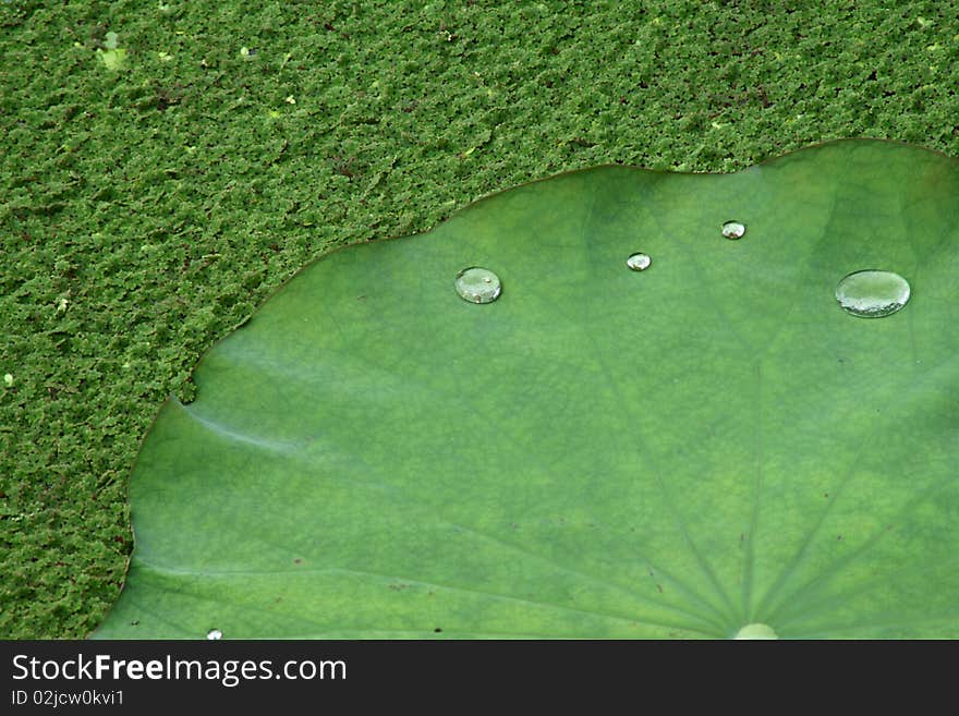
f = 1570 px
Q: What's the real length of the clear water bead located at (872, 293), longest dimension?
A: Based on the photo, the length of the clear water bead located at (872, 293) is estimated at 2.0 centimetres.
